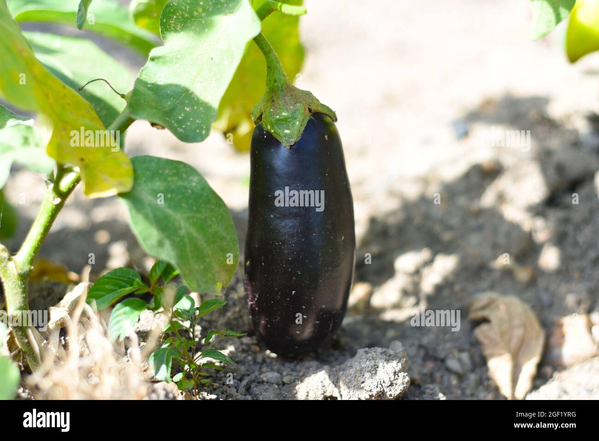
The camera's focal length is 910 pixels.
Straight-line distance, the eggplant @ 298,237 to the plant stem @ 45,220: 17 centimetres.
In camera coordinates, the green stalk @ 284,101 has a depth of 63 centimetres.
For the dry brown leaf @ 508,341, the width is 5 centimetres.
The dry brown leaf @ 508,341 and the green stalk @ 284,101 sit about 26 centimetres from each other.
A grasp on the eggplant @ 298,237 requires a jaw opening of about 8 centimetres.
